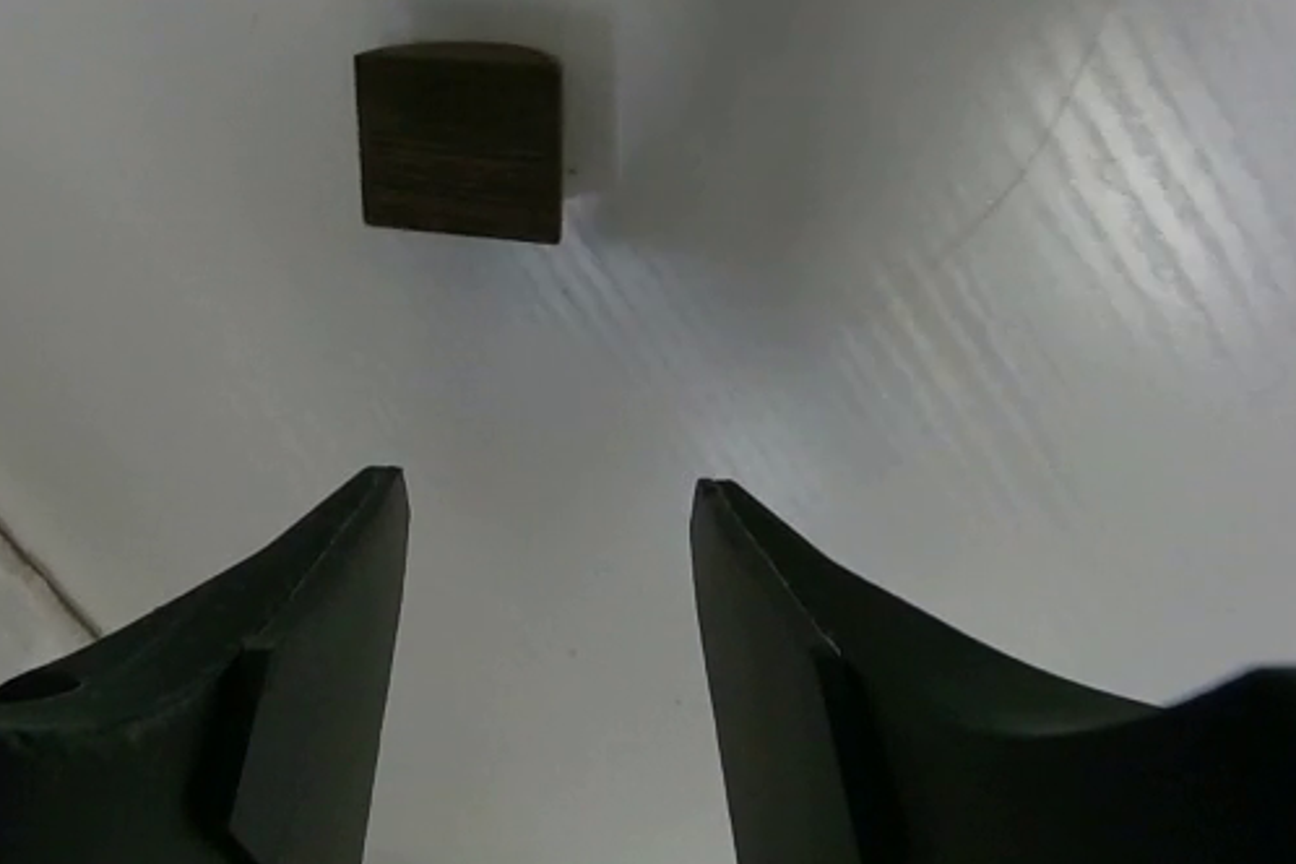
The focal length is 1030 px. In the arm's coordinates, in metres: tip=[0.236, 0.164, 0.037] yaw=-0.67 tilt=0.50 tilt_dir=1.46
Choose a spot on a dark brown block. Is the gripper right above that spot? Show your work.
Dark brown block: at (461, 118)
Going straight down, the gripper lands at: (616, 363)
Error right in the image ≈ -0.022 m
Error up in the image ≈ 0.049 m
Image right, in the arm's axes = (cos(yaw), sin(yaw)) = (cos(-0.67), sin(-0.67)) = (0.784, -0.621)
Image up, in the arm's axes = (-sin(yaw), cos(yaw)) = (0.621, 0.784)
Move = error right * image right + error up * image up = -0.022 * (0.784, -0.621) + 0.049 * (0.621, 0.784) = (0.013, 0.052) m
New position = tip + move = (0.236, 0.164) + (0.013, 0.052) = (0.249, 0.216) m
Distance to move = sqrt(0.013^2 + 0.052^2) = 0.054 m
Lined up (within 0.02 m)? 0.054 >= 0.02, so no
